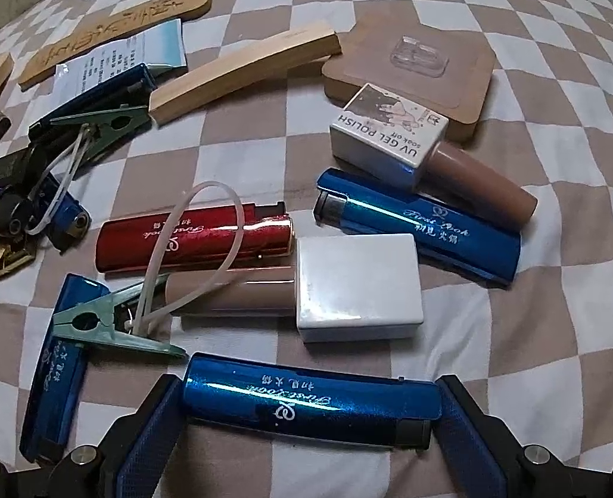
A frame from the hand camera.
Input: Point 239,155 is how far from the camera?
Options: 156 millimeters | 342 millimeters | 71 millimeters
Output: 156 millimeters
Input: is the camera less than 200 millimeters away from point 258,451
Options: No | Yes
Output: Yes
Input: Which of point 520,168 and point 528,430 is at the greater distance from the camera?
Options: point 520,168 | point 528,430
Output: point 520,168
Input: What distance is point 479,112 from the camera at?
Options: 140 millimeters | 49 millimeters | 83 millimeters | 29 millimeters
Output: 140 millimeters
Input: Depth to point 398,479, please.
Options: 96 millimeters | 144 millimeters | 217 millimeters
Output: 96 millimeters
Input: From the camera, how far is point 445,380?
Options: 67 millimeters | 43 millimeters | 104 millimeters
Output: 104 millimeters
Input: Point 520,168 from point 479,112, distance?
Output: 31 millimeters.
